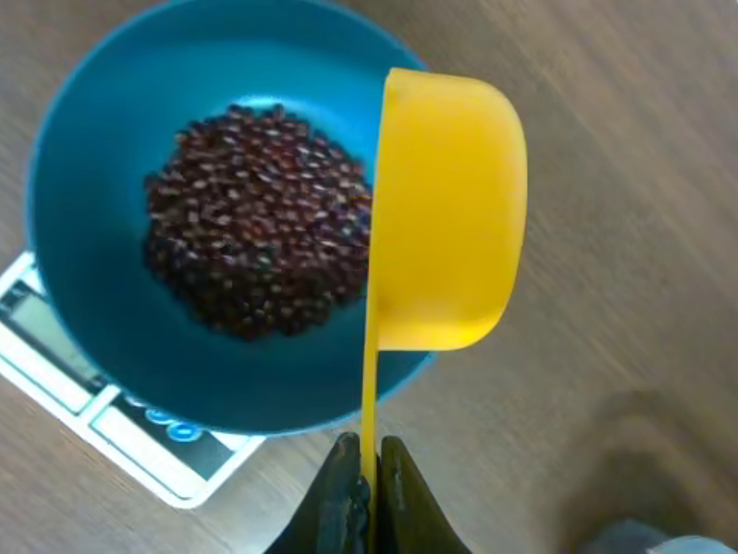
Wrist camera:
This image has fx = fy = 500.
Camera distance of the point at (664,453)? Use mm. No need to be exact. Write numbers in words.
Three hundred forty-four millimetres
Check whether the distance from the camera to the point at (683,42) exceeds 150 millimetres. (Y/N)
Y
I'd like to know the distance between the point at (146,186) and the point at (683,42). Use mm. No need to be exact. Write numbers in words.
Three hundred fifty-three millimetres
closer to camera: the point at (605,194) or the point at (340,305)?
The point at (340,305)
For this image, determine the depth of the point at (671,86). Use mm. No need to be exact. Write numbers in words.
Three hundred thirty-two millimetres
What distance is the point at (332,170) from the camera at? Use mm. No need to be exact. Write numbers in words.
Two hundred forty-nine millimetres
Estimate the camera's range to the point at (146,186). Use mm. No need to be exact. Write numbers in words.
Two hundred thirty-three millimetres
